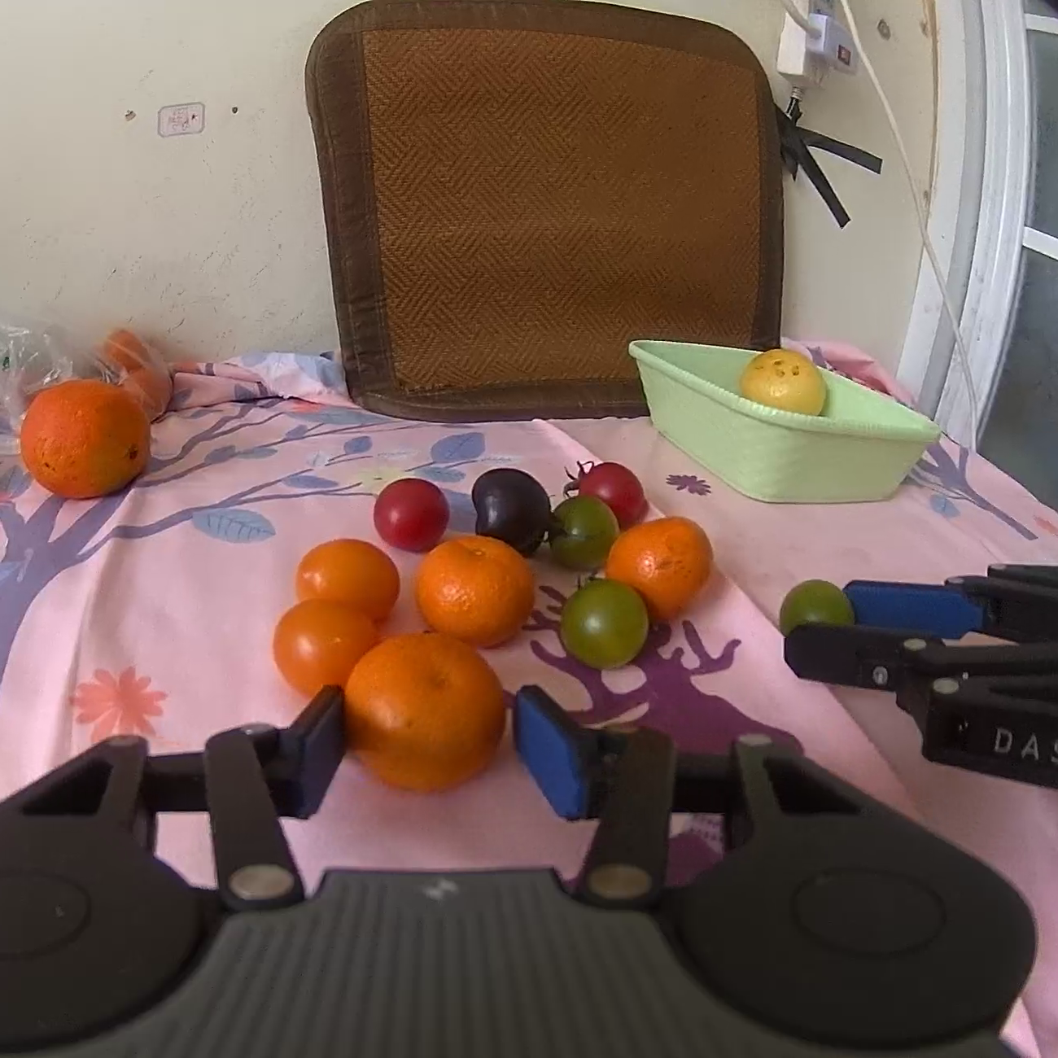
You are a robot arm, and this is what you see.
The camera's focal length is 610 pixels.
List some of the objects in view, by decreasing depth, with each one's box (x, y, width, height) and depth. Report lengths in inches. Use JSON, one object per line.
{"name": "brown woven chair", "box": [306, 0, 476, 421], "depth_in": 15.0}
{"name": "yellow round fruit", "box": [738, 348, 89, 68], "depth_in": 13.9}
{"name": "light green plastic basket", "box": [630, 341, 310, 162], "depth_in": 10.2}
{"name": "red cherry tomato", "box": [568, 462, 81, 69], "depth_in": 9.8}
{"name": "red cherry tomato", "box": [374, 479, 76, 73], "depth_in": 9.0}
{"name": "orange cherry tomato", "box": [295, 539, 105, 83], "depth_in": 7.4}
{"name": "orange cherry tomato", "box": [273, 599, 105, 98], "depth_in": 6.4}

